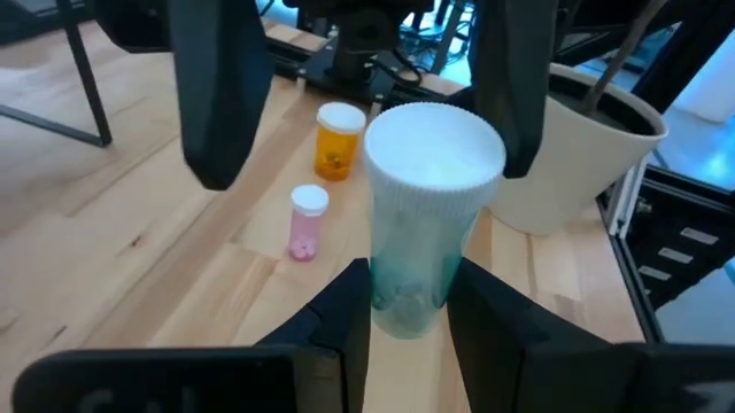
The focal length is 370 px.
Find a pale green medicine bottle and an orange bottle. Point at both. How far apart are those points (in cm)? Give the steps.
Pale green medicine bottle: pixel (419, 230), depth ≈ 7.1 cm
Orange bottle: pixel (337, 140), depth ≈ 35.0 cm
Offset across the image ≈ 8.1 cm
Depth offset = 35.0 - 7.1 = 27.9 cm
Total distance = √(offset across the image² + depth offset²) = √(8.1² + 27.9²) = 29.1 cm
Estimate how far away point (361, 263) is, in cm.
10.2
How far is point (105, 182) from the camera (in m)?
0.31
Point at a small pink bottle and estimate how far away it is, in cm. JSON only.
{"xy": [307, 220], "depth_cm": 26.8}
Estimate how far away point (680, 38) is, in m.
0.39
